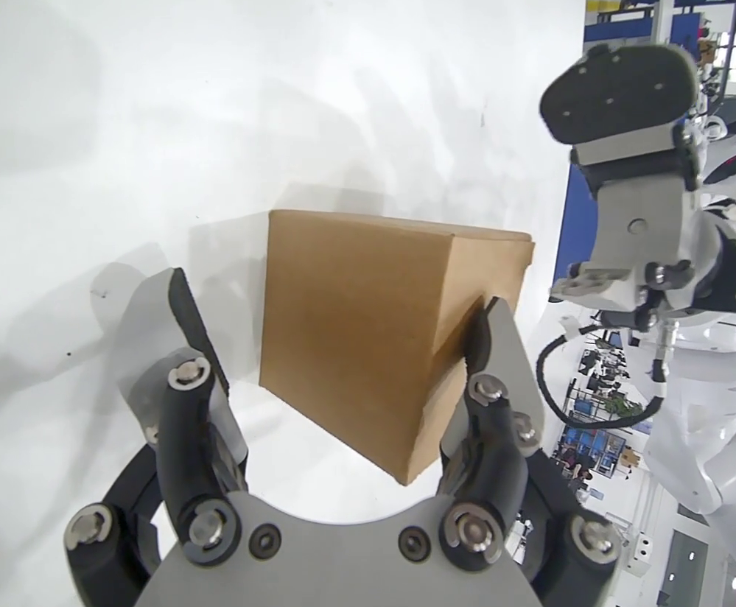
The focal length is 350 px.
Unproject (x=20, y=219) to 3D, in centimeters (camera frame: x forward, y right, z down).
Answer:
(8.0, -9.1, -2.2)

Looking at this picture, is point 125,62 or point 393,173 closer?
point 125,62

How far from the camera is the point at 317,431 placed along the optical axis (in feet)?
0.677

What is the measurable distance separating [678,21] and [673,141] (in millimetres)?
2997

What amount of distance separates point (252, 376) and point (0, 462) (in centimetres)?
8.9

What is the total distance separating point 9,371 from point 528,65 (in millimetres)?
402

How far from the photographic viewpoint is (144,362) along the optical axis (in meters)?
0.078

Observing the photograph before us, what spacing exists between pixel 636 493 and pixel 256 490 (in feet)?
28.166

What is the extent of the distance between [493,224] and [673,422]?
246mm

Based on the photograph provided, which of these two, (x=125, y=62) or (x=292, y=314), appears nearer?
(x=125, y=62)

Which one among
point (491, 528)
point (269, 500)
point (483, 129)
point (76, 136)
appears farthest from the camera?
point (483, 129)

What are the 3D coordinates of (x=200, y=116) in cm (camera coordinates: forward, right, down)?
(11.0, -5.6, -6.2)

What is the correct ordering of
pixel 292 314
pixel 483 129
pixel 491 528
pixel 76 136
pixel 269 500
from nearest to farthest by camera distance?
pixel 491 528
pixel 76 136
pixel 292 314
pixel 269 500
pixel 483 129

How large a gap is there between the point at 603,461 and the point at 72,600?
857.5 cm

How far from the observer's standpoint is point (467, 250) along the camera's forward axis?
10.9cm

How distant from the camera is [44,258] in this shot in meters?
0.087

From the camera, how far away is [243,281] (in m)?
0.141

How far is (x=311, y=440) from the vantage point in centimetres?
20.4

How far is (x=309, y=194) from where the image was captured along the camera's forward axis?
0.156 m

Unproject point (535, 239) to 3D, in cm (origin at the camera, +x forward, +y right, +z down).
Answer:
(46.1, 21.2, -8.1)

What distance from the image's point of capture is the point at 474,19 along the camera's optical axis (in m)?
0.226

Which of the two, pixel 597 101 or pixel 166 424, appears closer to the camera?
pixel 166 424

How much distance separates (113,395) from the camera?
4.36 inches
